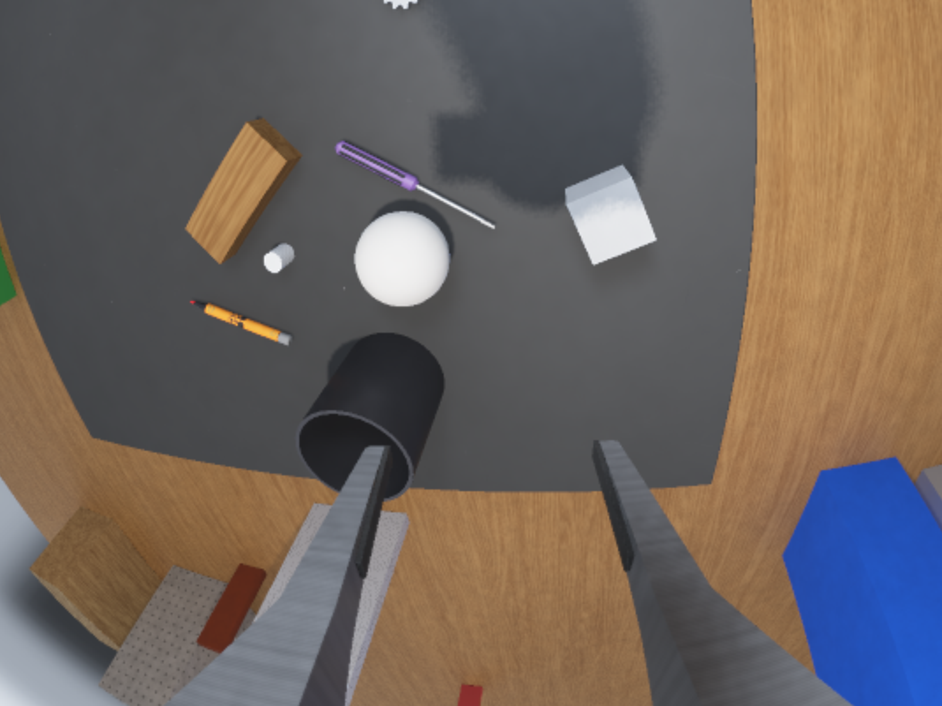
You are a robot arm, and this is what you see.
gripper advance to level with the cap at x=279, y=257:
0.262 m
gripper advance to level with the mug at x=382, y=397:
0.195 m
gripper advance to level with the pen at x=245, y=323:
0.290 m
gripper advance to level with the block at x=610, y=213:
0.202 m
gripper advance to level with the ball at x=402, y=259:
0.203 m
gripper advance to level with the screwdriver at x=395, y=175:
0.254 m
